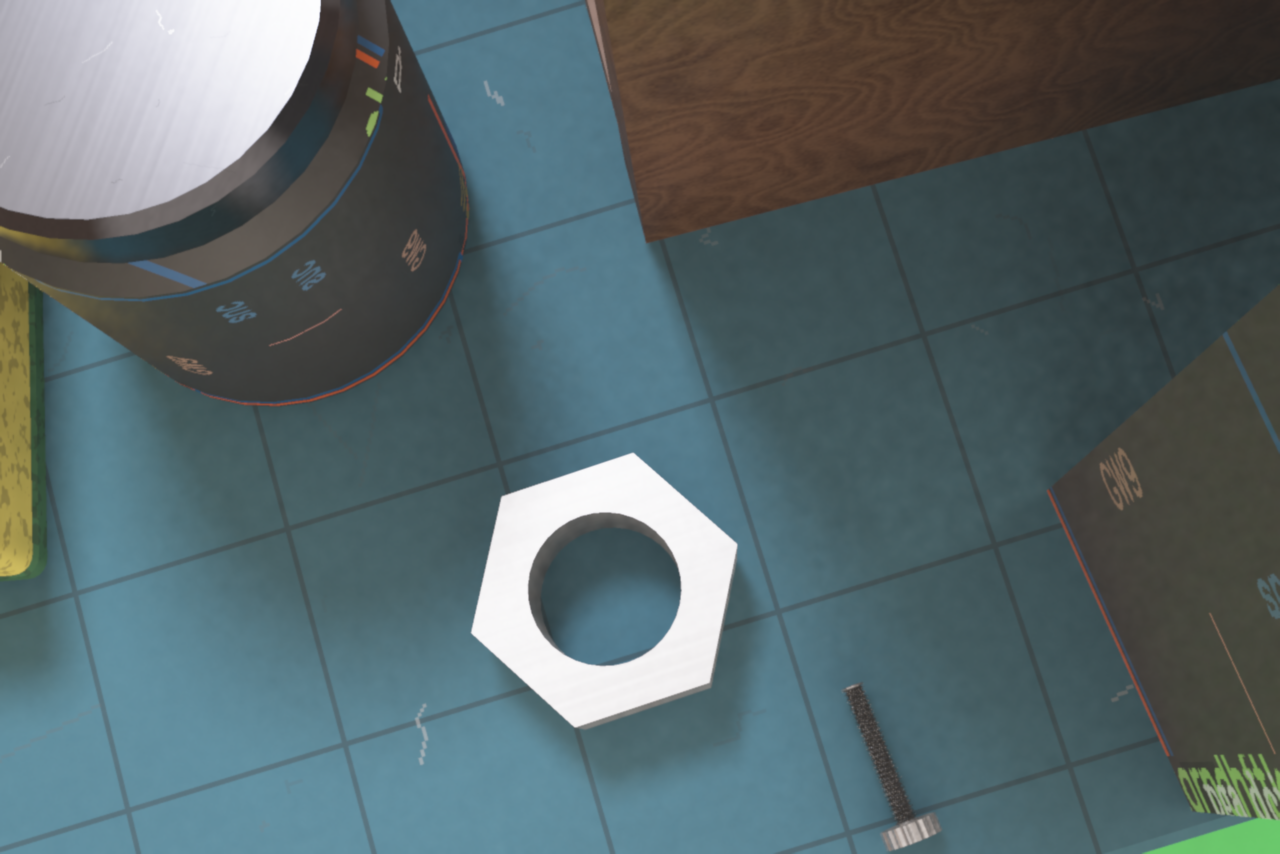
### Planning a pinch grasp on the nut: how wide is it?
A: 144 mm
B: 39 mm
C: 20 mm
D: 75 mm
B

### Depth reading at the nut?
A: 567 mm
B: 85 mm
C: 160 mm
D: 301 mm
D

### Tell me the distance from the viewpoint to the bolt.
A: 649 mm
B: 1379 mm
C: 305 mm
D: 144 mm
C

